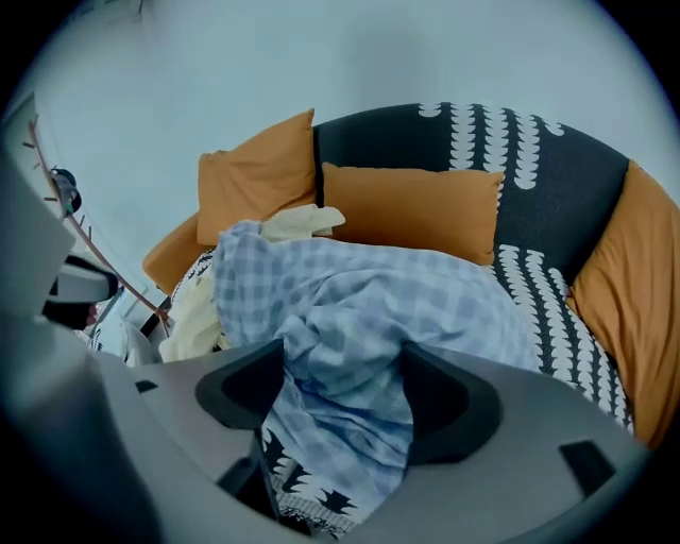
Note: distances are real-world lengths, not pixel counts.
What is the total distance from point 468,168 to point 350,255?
12.44 inches

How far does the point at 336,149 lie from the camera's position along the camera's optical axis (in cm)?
34.9

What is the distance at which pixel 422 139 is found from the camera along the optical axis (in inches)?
10.09

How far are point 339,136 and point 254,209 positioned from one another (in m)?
0.288

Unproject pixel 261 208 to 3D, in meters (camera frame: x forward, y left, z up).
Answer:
(0.378, 0.205, 0.154)

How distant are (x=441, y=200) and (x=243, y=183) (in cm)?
46.4

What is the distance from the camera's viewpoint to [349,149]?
0.336 meters

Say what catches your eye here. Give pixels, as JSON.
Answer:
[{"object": "blue checked shirt", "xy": [361, 309]}]

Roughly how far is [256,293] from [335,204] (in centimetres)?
25.2

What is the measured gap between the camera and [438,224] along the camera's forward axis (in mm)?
242

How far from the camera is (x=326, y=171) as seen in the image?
310 millimetres

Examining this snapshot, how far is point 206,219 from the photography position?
457mm

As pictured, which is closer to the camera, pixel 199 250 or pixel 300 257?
pixel 300 257

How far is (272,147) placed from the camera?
0.333 metres

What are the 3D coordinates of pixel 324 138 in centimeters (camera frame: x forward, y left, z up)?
(35.5, 4.4, 34.1)

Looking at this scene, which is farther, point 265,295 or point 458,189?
point 458,189

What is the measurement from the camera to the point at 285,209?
15.01 inches

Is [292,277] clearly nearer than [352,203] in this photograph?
Yes
